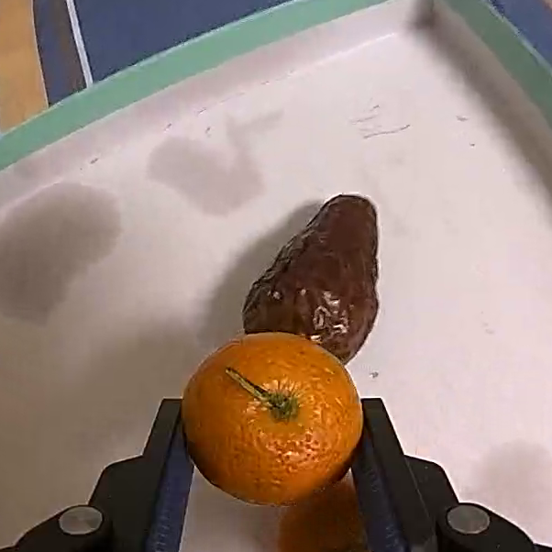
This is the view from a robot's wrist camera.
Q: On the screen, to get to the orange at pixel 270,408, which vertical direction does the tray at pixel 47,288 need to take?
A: Down.
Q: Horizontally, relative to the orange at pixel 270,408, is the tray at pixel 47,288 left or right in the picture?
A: Left.
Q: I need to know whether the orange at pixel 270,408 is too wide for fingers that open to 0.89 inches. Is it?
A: Yes.
